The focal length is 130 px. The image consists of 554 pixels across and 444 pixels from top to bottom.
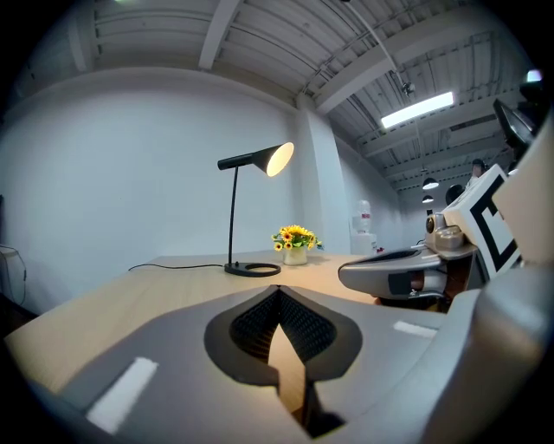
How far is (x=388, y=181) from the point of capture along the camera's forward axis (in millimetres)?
4552

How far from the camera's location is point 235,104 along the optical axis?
1.183 m

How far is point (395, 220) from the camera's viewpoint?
4.294 m

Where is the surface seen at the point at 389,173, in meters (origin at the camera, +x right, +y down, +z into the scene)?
(4.391, -1.840, 3.989)

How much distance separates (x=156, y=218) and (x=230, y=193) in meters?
0.594

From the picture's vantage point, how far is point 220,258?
0.718 metres

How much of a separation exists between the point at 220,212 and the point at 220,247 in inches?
10.80

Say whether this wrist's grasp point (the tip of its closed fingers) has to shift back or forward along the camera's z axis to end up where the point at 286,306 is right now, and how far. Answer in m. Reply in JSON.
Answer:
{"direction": "back", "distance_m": 0.022}

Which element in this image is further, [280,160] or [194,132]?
[194,132]

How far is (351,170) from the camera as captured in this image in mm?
2544

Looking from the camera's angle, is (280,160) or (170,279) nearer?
(170,279)

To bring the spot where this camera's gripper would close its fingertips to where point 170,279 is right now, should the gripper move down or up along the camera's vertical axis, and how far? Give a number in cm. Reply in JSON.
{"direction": "down", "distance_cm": 12.3}

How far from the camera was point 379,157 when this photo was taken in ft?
11.351

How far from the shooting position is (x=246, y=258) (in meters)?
0.719

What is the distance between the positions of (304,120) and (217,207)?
1.655 meters

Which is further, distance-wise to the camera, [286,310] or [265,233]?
[265,233]

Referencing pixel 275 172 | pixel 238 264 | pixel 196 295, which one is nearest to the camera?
pixel 196 295

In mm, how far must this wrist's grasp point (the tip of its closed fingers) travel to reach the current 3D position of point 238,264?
401

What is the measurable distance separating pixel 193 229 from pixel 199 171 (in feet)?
1.526

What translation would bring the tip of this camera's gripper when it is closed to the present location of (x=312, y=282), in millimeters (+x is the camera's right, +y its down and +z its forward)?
(89, 112, 219)

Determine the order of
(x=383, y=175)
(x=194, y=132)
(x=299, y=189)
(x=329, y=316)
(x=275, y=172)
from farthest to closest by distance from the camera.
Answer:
(x=383, y=175) > (x=299, y=189) > (x=194, y=132) > (x=275, y=172) > (x=329, y=316)

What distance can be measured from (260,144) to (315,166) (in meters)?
0.653

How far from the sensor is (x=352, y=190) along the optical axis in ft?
7.969

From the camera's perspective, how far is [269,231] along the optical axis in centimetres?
118.8

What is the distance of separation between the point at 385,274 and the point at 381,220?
432.5 centimetres

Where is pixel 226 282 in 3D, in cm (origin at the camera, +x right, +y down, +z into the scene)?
(-14.5, 17.5, 33.9)

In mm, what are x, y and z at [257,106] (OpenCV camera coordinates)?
(-250, -1470, 1345)
